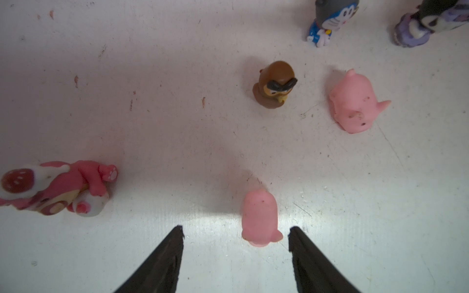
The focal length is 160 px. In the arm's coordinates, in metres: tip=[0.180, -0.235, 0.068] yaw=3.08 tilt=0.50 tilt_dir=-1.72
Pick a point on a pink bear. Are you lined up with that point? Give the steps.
Pink bear: at (47, 187)
Going straight down, the gripper lands at: (232, 203)
Error right in the image ≈ -0.119 m
Error up in the image ≈ 0.025 m
Image right, in the arm's axes = (cos(yaw), sin(yaw)) = (cos(3.08), sin(3.08)) = (-0.998, 0.062)
Image up, in the arm's axes = (-sin(yaw), cos(yaw)) = (-0.062, -0.998)
Move = error right × image right + error up × image up = -0.119 × (-0.998, 0.062) + 0.025 × (-0.062, -0.998) = (0.117, -0.032) m
Target = tip + move = (0.180, -0.235) + (0.117, -0.032) = (0.297, -0.267) m
Distance to move = √(0.117² + (-0.032)²) = 0.121 m
Lined up (within 0.02 m)? 0.121 ≥ 0.02, so no
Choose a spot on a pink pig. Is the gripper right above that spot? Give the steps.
Pink pig: at (355, 107)
Going straight down, the gripper lands at: (232, 203)
Error right in the image ≈ 0.098 m
Error up in the image ≈ 0.078 m
Image right, in the arm's axes = (cos(yaw), sin(yaw)) = (cos(3.08), sin(3.08)) = (-0.998, 0.062)
Image up, in the arm's axes = (-sin(yaw), cos(yaw)) = (-0.062, -0.998)
Move = error right × image right + error up × image up = 0.098 × (-0.998, 0.062) + 0.078 × (-0.062, -0.998) = (-0.103, -0.072) m
Target = tip + move = (0.180, -0.235) + (-0.103, -0.072) = (0.077, -0.307) m
Distance to move = √((-0.103)² + (-0.072)²) = 0.126 m
Lined up (within 0.02 m)? 0.126 ≥ 0.02, so no
